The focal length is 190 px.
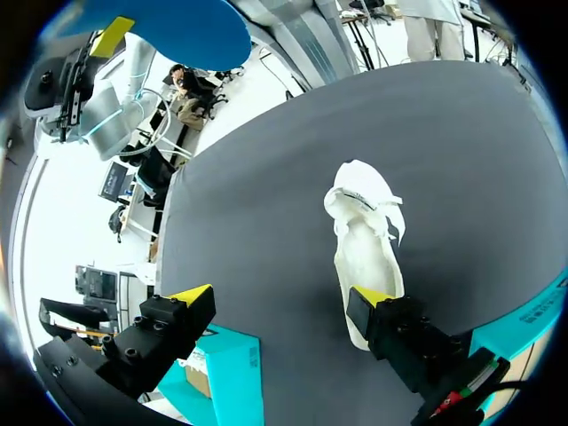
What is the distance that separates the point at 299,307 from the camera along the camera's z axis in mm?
321

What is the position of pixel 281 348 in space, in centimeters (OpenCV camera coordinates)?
(-0.1, 26.3, 31.0)

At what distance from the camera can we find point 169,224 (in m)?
0.73

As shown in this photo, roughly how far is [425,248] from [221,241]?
0.47m

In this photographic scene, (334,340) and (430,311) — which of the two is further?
(334,340)

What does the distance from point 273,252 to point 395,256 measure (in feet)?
0.78

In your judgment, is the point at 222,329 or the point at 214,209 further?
the point at 214,209

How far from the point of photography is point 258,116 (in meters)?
0.58

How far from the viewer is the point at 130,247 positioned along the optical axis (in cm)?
214.3

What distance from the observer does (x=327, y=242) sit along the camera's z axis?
330 millimetres

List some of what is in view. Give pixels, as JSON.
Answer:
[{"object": "shoe", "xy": [365, 257]}]

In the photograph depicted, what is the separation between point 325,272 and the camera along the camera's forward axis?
1.035ft

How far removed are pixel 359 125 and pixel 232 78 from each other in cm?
422.8

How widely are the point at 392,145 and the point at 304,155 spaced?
19.9cm

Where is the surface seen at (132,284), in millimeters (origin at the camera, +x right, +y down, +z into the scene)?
(-2245, 1004, 2009)

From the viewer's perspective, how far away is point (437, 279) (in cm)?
20.6

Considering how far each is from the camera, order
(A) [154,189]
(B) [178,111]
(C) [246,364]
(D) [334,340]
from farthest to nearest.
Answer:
(B) [178,111]
(A) [154,189]
(C) [246,364]
(D) [334,340]

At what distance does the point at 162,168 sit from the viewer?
6.041 ft
